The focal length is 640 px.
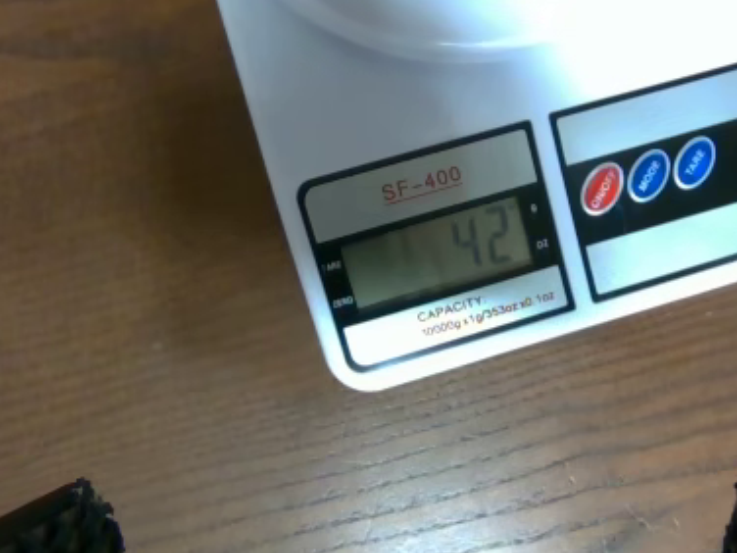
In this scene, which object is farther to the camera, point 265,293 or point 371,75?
point 265,293

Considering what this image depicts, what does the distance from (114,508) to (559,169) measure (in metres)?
0.163

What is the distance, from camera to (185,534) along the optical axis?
0.628 feet

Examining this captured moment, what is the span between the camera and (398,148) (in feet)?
0.572

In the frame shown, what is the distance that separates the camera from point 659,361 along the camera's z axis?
0.193m

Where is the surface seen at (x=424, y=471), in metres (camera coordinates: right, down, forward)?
(0.017, 0.060, 0.192)

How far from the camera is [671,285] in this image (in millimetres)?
181

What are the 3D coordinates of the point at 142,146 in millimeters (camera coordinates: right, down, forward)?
(-66, -38, 196)

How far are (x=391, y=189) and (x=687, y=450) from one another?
4.91 inches

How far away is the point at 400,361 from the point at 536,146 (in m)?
0.071

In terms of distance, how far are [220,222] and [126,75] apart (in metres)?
0.051

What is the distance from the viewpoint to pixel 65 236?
0.639ft

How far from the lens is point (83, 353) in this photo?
193mm

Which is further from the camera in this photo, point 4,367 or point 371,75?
point 4,367

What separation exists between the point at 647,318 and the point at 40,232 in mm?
185

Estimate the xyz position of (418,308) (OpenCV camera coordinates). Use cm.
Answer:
(1.4, 0.9, 17.7)

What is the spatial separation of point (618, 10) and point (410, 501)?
155mm

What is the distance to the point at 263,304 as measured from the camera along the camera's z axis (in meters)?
0.194

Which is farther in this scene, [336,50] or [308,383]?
[308,383]

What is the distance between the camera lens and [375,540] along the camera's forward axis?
0.191m

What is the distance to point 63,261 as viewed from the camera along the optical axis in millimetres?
194
